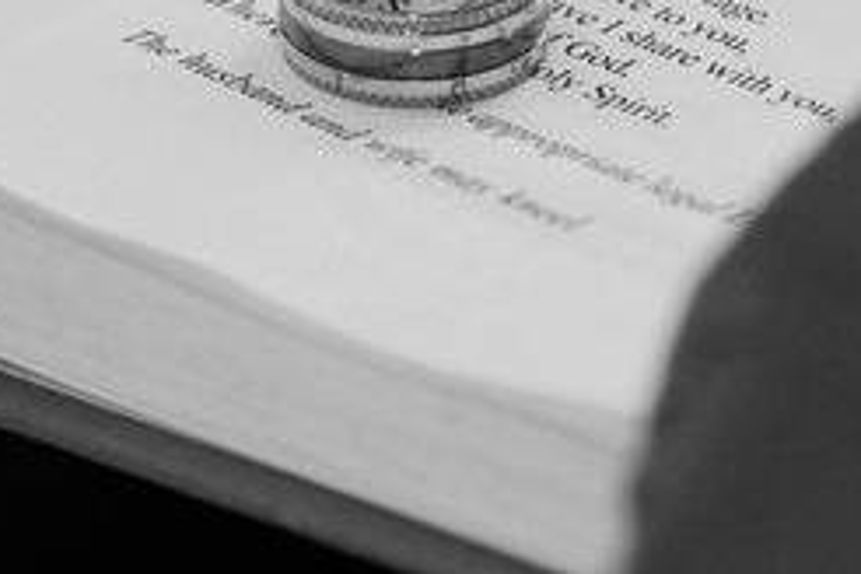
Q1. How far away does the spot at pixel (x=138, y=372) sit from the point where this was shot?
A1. 321 millimeters

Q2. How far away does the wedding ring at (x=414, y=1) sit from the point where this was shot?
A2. 360 millimeters

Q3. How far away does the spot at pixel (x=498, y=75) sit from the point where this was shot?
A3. 339 millimeters

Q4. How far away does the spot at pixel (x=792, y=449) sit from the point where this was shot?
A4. 268 millimeters

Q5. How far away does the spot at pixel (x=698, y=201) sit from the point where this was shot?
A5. 324 millimeters

